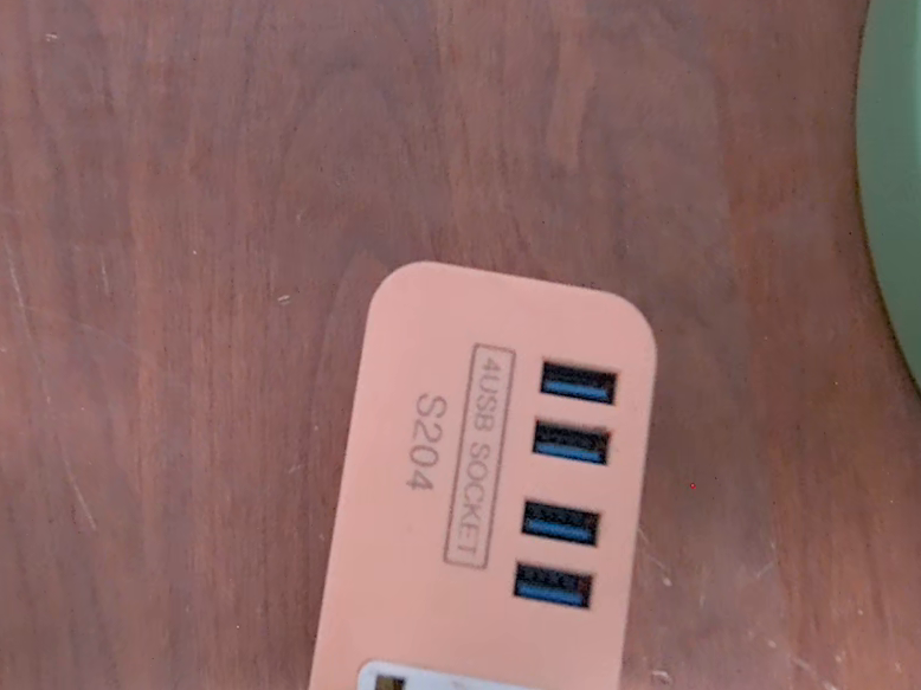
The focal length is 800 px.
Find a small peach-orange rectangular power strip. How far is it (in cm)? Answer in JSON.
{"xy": [482, 547], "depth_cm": 16.4}
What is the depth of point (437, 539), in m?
0.164
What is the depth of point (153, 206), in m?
0.175
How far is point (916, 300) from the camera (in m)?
0.157
